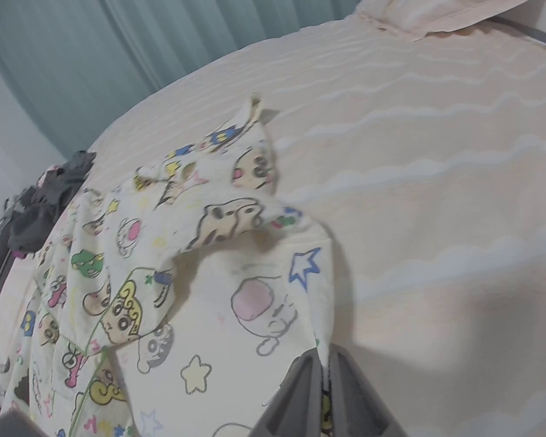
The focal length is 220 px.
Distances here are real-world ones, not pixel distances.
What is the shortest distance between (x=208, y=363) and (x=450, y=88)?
1.040ft

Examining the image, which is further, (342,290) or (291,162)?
(291,162)

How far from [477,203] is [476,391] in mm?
99

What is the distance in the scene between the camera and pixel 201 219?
0.130 m

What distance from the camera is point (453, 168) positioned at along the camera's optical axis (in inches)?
4.58

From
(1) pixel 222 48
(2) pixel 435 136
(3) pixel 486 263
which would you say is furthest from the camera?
(1) pixel 222 48

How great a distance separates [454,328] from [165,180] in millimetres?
278

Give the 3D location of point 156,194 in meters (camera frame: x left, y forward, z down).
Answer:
(0.132, 0.248, -0.028)

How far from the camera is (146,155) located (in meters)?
0.396

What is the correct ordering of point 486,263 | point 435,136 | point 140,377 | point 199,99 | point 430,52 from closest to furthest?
point 486,263 → point 140,377 → point 435,136 → point 430,52 → point 199,99

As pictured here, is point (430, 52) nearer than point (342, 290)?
No

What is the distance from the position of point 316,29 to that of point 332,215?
37.17 inches

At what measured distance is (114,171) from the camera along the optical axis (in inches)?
17.45

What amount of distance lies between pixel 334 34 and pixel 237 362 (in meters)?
0.756

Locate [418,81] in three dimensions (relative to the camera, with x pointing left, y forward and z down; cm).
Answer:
(-15.9, 20.1, -16.2)

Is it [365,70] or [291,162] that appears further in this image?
[365,70]

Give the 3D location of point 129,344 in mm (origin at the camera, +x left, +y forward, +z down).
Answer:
(105, 134, 84)

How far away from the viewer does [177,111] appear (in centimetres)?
52.1

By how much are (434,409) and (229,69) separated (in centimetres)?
83.5

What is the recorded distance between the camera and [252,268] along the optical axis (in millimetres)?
123

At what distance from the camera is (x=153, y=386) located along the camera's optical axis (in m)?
0.105

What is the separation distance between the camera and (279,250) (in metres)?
0.124

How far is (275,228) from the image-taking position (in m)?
0.126
